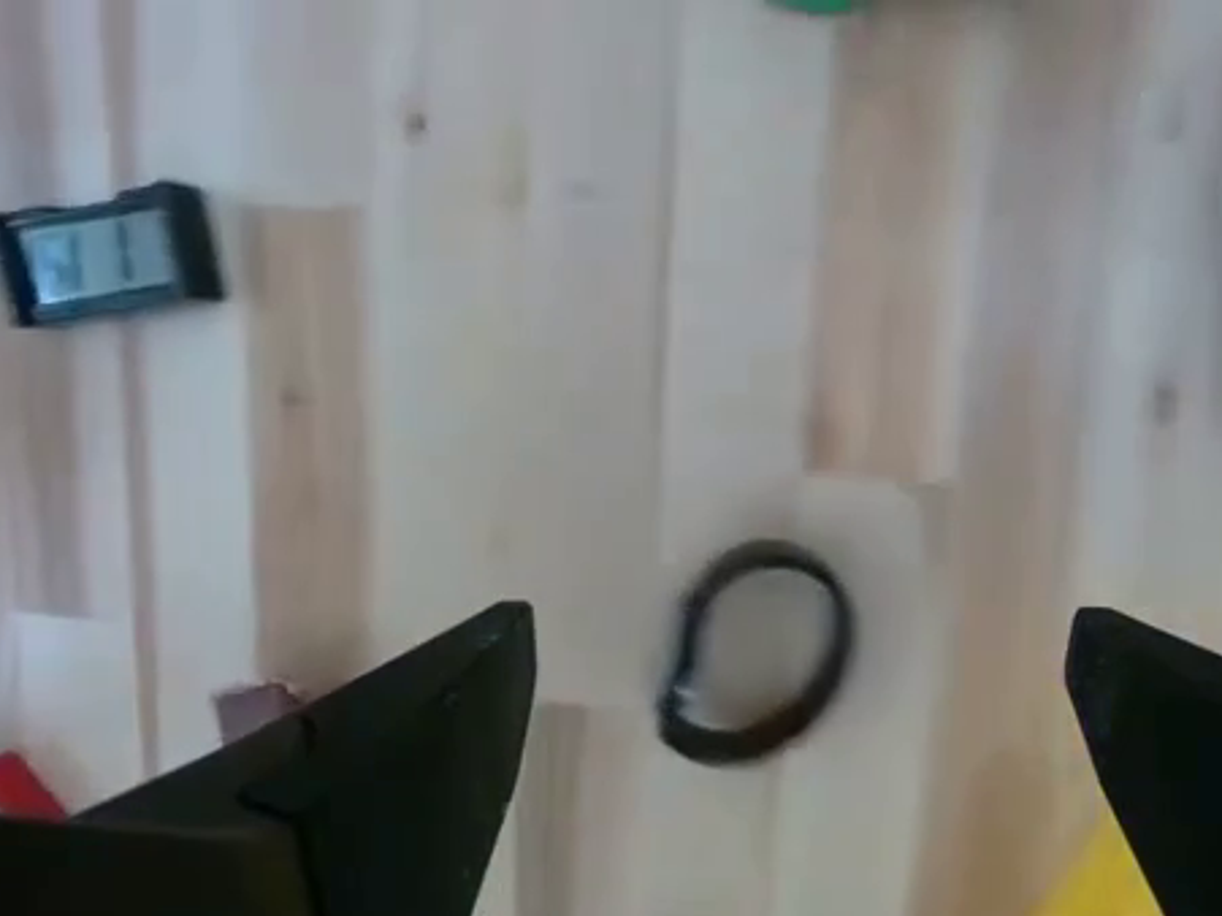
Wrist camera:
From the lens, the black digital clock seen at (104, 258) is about 26.6cm away.
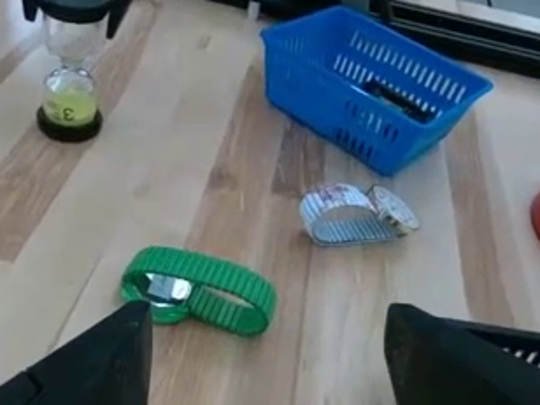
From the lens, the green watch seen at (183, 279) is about 28.8cm away.
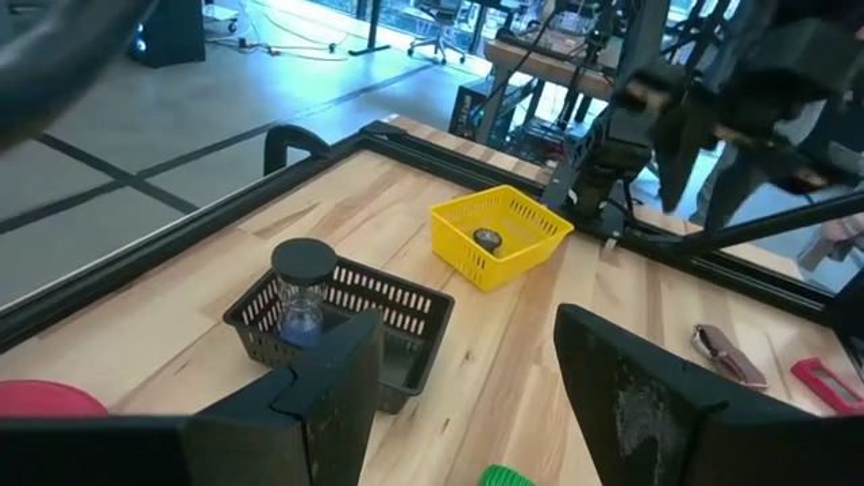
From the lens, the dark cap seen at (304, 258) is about 31.4cm away.
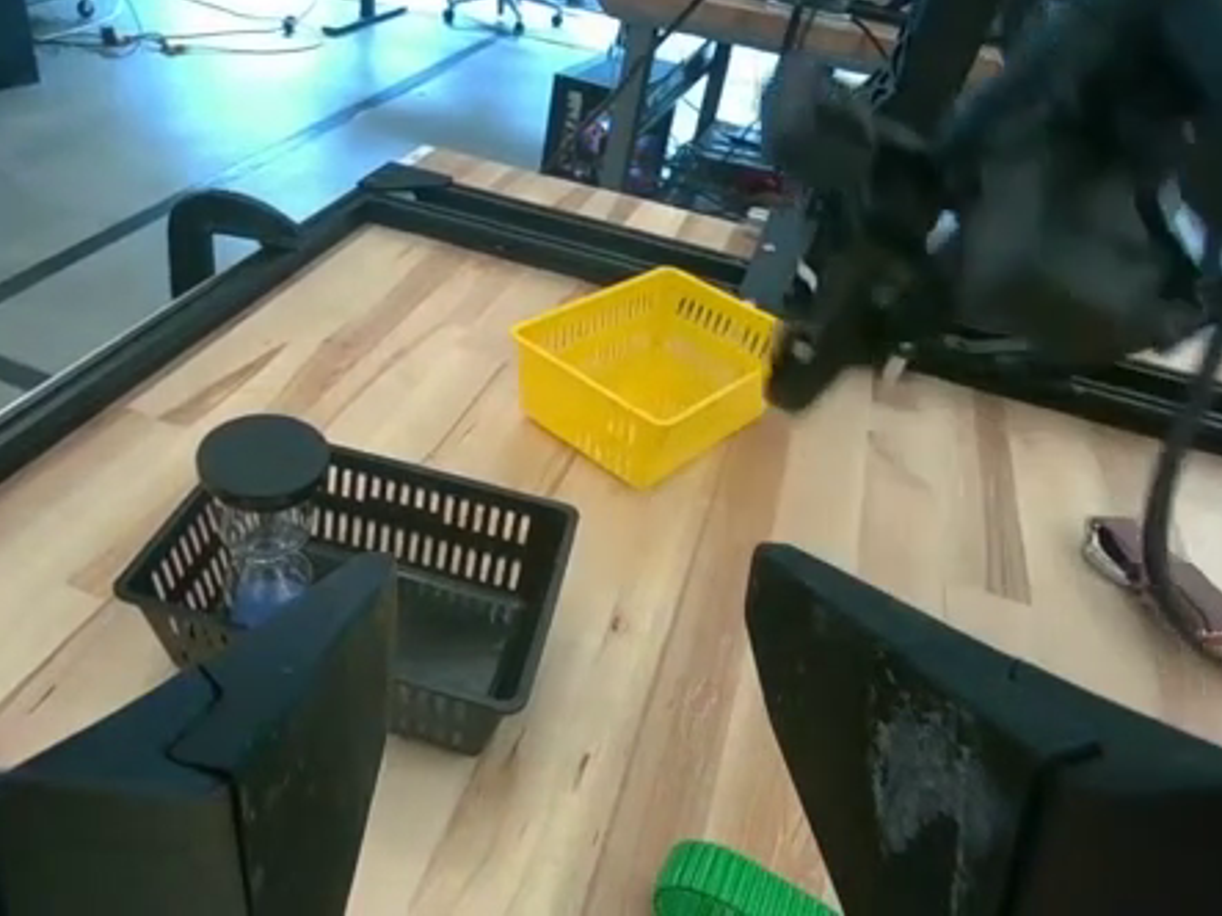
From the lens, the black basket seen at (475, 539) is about 39.8cm away.
